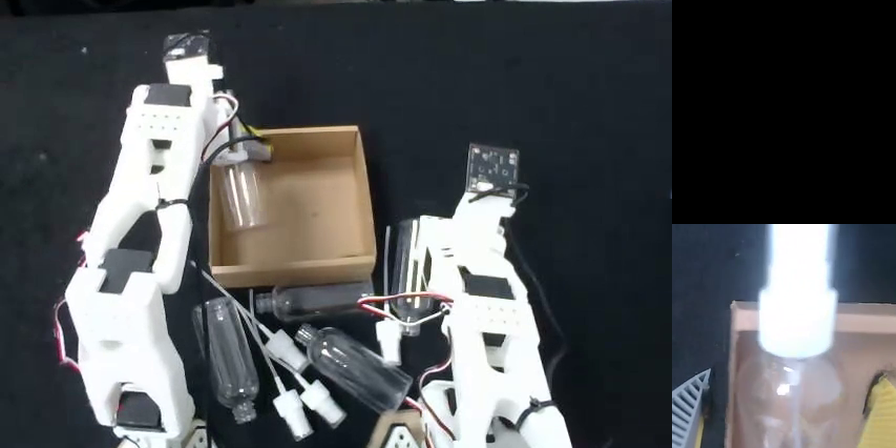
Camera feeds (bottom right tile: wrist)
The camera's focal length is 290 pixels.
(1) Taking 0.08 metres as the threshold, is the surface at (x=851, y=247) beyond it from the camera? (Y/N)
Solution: Y.
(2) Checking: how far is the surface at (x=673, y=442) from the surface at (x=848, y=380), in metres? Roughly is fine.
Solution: ~0.11 metres.
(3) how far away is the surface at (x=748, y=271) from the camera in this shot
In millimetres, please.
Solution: ~148 millimetres.
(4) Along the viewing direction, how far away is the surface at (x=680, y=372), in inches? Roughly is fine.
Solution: ~6 inches.
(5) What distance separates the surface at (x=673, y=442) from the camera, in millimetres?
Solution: ~87 millimetres.
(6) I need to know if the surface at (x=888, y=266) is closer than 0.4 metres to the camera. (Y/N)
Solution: Y.
